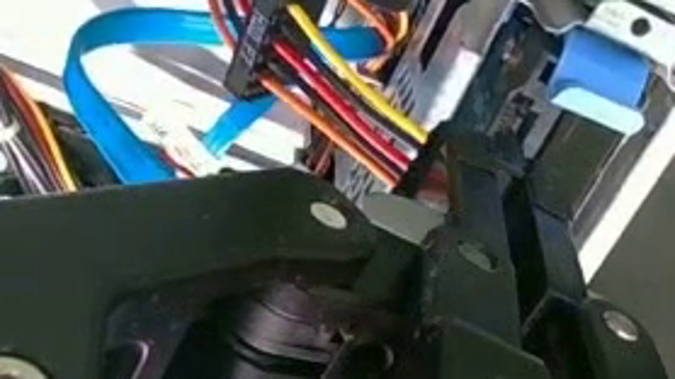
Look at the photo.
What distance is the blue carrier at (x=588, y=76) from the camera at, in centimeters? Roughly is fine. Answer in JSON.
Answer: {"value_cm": 16}
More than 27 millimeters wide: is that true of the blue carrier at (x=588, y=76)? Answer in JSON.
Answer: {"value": false}
